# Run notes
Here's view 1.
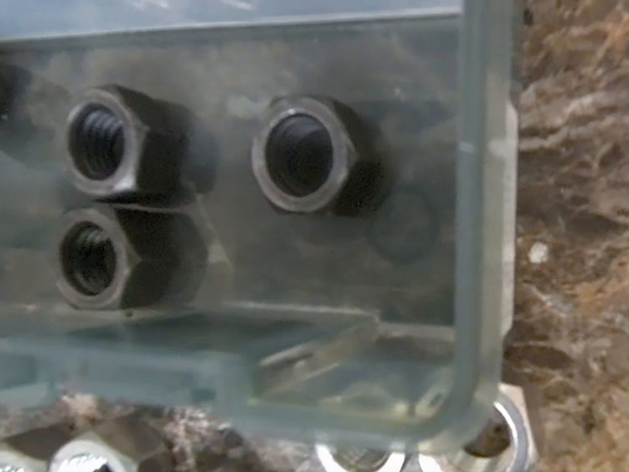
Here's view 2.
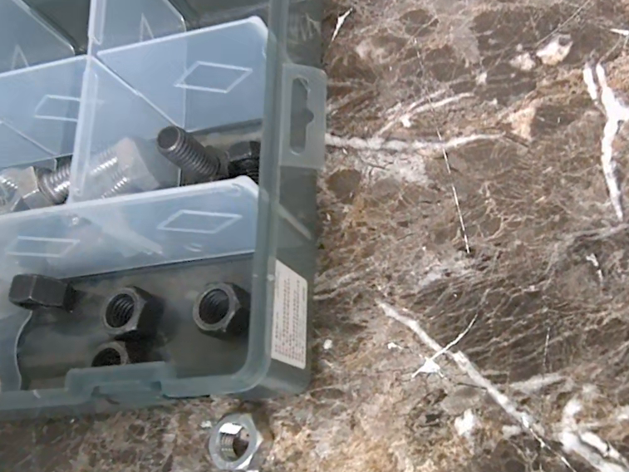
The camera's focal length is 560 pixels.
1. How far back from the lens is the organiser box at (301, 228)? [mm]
244
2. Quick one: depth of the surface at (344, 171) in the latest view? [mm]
272
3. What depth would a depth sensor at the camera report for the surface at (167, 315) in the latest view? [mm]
284
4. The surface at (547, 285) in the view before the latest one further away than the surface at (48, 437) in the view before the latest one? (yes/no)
No.
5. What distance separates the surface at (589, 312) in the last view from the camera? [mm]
198
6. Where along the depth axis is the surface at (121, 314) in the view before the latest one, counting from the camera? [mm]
149
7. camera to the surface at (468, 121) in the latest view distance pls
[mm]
253
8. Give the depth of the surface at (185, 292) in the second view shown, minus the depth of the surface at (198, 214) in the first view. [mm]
141
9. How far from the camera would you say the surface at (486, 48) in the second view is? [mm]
262
